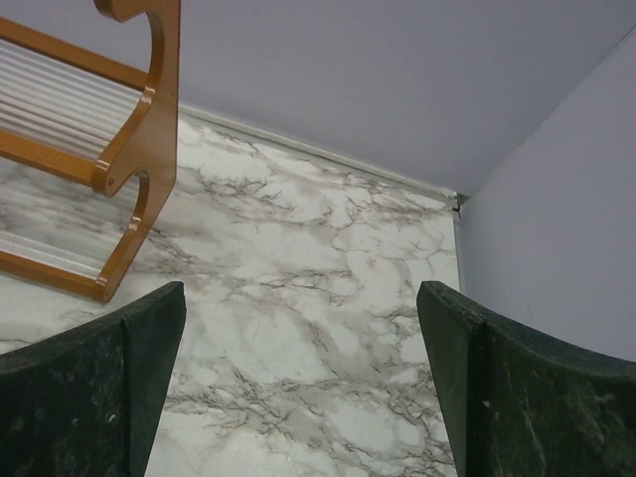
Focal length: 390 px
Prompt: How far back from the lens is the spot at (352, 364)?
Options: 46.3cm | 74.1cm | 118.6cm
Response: 46.3cm

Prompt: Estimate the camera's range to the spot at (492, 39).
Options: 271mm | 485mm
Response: 485mm

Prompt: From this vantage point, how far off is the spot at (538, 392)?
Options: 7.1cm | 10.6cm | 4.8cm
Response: 7.1cm

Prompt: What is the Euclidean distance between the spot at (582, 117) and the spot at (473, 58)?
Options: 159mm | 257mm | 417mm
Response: 159mm

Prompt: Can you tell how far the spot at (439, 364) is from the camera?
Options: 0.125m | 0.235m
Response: 0.125m

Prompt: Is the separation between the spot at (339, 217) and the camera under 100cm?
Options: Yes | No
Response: Yes

